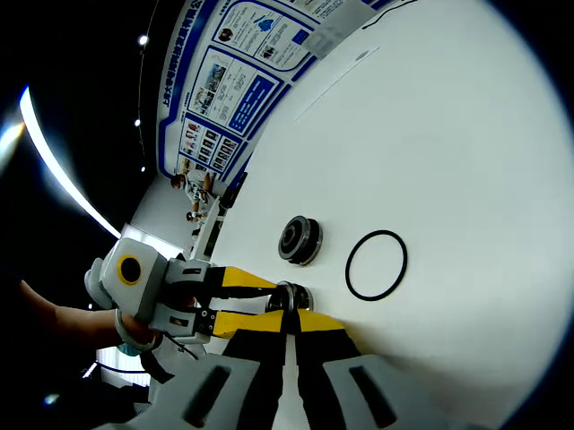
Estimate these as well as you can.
| distance camera to the spot at pixel (127,222) | 325.3cm. |
| estimated 3D distance, the held wheel at (291,293) to the spot at pixel (365,74) | 32.1cm. |
| straight-line distance the spot at pixel (336,211) to the spot at pixel (373,97) | 15.4cm. |
| camera-to-held wheel at (291,293) distance | 12.9cm. |
| shallower of the spot at pixel (387,175) and the spot at pixel (365,74) | The spot at pixel (387,175). |
